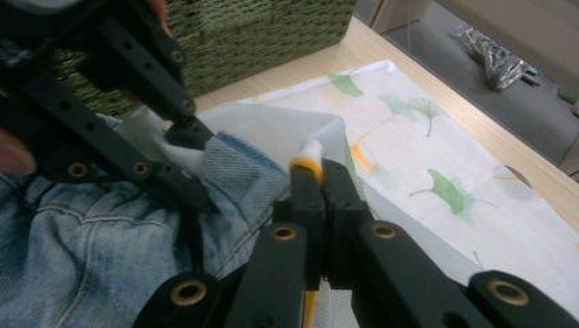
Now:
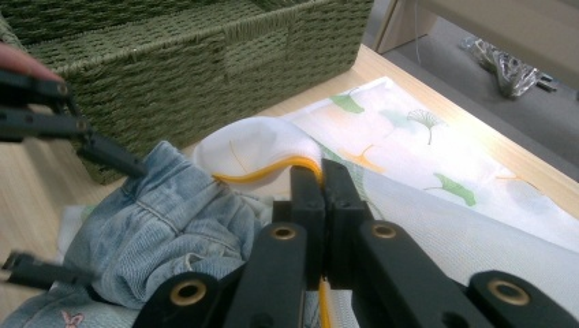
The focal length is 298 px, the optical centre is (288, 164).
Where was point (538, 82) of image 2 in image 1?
[523, 76]
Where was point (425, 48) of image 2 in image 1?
[416, 34]
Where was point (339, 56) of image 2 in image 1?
[329, 26]
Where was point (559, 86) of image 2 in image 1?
[542, 81]
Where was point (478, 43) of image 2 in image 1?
[469, 32]
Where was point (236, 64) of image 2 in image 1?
[214, 21]
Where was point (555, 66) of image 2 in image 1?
[541, 59]
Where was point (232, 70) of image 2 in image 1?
[210, 27]
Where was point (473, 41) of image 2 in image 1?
[463, 30]
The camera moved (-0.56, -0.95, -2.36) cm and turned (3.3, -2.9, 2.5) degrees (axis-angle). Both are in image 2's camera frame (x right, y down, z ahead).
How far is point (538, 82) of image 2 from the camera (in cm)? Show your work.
Same point in image 1: (523, 76)
Lens distortion: small
Corrected for the turn = (523, 76) rotated by (-3.3, 2.9, -2.5) degrees = (540, 80)
Shift in x = 540 - 538 = 2 px, too small to triangulate
Depth by eye ~ 179.6 cm
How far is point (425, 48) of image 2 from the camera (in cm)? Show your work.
Same point in image 1: (416, 34)
Lens distortion: small
Corrected for the turn = (416, 34) rotated by (-3.3, 2.9, -2.5) degrees = (425, 46)
Shift in y = 46 - 48 = -2 px, too small to triangulate
Depth by eye ~ 189.9 cm
